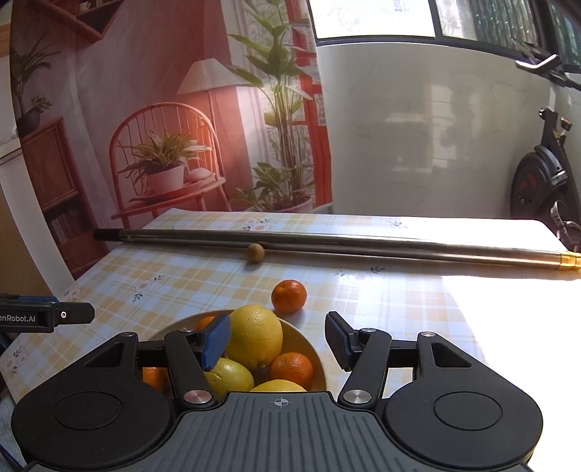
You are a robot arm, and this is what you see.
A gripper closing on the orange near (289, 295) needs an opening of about four centimetres.
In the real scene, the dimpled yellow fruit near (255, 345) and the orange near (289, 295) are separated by nine centimetres, point to point.
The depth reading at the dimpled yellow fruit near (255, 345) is twenty-one centimetres.
